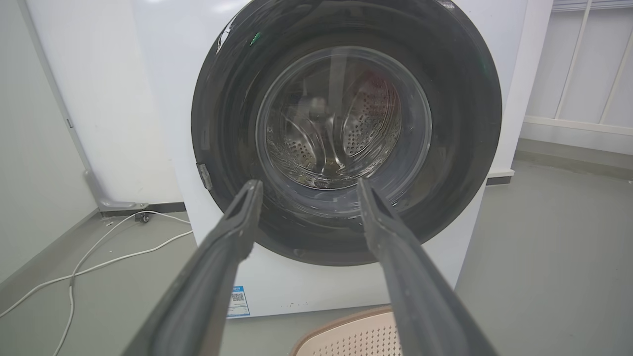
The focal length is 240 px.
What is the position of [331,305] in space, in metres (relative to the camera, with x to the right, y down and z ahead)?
(0.046, 0.346, 0.625)

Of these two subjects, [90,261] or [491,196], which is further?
[491,196]

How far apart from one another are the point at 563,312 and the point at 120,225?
1.622 m

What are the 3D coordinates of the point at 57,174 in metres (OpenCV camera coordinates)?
(-1.005, 0.011, 0.912)

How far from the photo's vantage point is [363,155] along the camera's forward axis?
51.2 centimetres

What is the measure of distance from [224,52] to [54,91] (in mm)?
1053

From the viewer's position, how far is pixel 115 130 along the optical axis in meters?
0.988

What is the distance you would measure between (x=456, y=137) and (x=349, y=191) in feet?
0.754

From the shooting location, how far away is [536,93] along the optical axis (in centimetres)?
144.0

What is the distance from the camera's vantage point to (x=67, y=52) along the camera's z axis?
851mm

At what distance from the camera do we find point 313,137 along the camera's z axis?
19.20 inches

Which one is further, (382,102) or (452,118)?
(382,102)

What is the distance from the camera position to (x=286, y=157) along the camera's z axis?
0.491 metres

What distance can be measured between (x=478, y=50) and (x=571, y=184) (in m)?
1.371

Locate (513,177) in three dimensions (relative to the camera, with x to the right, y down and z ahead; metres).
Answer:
(1.074, 0.031, 1.276)

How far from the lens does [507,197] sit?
1.104 metres

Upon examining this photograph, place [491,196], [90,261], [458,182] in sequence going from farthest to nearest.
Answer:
[491,196], [90,261], [458,182]

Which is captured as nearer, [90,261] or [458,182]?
[458,182]

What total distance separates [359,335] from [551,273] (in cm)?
67.4

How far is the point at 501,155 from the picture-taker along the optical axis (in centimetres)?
117.0

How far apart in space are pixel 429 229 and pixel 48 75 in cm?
137.6

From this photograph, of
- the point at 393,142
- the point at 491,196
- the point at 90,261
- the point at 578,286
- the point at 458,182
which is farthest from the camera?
the point at 491,196

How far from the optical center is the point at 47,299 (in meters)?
0.732
